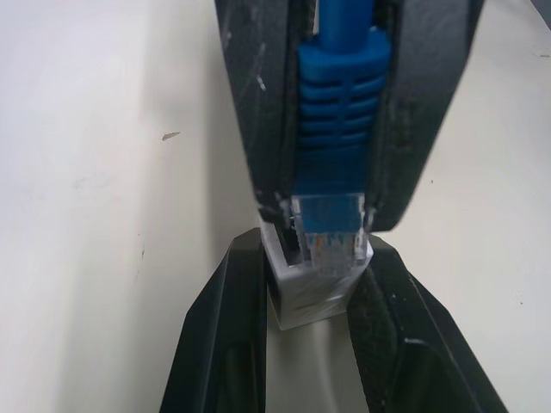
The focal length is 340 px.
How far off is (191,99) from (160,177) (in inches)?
1.59

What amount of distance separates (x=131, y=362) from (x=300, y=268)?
5.8 cm

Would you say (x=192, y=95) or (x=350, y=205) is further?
(x=192, y=95)

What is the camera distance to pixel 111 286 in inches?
3.97

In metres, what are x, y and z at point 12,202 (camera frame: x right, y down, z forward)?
(-0.089, -0.002, 0.114)

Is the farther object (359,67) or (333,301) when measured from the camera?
(333,301)

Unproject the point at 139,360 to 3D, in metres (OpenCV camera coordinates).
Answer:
(-0.037, 0.042, 0.091)

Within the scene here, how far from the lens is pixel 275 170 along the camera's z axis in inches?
2.13

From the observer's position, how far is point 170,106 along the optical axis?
13.9 centimetres

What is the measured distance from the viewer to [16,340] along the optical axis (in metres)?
0.09

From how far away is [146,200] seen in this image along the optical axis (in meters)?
0.12

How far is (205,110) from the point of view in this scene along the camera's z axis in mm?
138

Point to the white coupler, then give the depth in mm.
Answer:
(312, 288), 74 mm

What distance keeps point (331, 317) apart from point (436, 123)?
5.9 cm

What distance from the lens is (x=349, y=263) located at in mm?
68

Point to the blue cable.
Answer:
(340, 94)

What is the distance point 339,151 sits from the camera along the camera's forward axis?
2.14 inches

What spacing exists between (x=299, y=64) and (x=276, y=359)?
7.2cm

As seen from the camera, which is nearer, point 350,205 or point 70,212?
point 350,205
